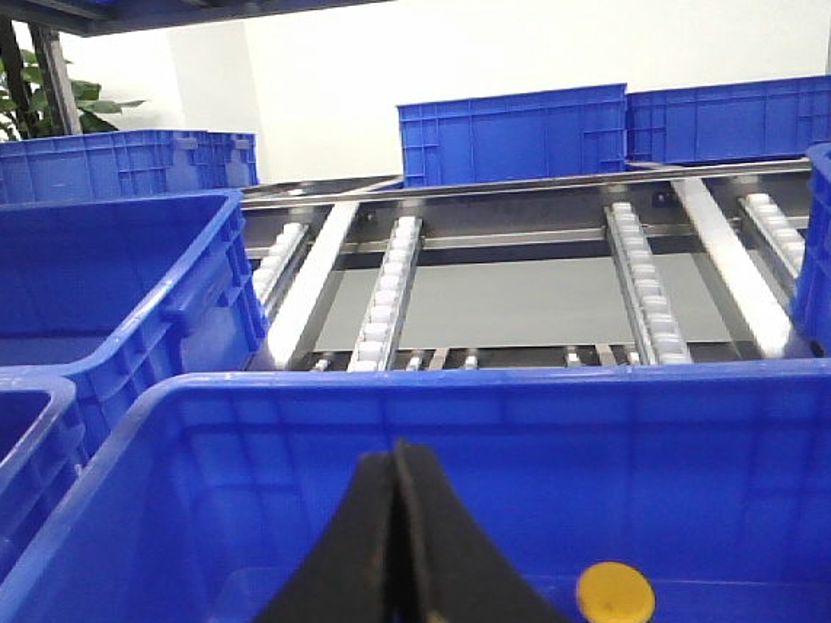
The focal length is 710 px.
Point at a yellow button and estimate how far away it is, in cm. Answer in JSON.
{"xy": [614, 594], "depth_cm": 35.7}
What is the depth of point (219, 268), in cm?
63.3
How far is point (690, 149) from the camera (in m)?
1.522
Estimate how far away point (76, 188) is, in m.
1.491
